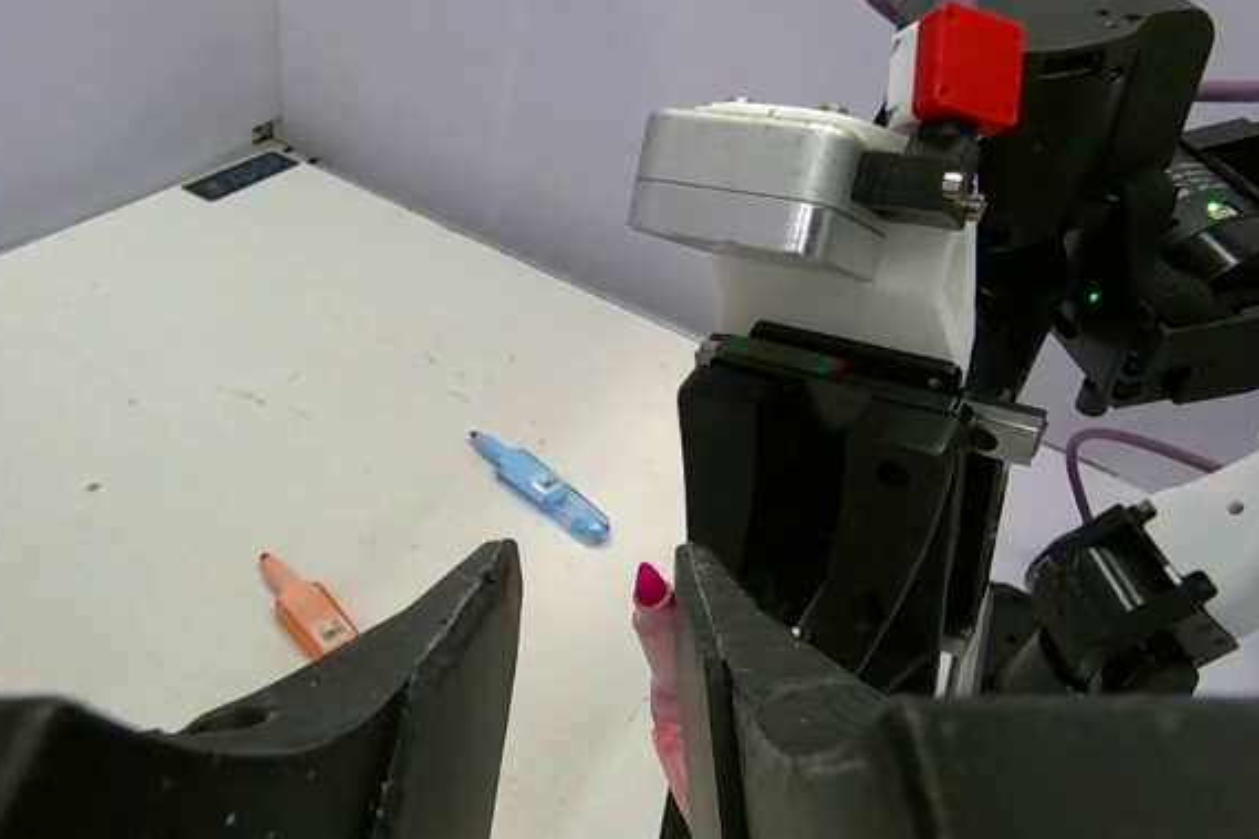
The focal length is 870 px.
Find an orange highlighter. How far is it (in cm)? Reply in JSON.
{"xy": [310, 612], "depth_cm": 44.5}
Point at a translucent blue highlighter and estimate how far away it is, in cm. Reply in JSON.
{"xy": [521, 468], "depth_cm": 55.6}
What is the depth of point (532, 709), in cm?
44.9
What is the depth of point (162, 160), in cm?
74.3
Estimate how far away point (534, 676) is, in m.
0.463
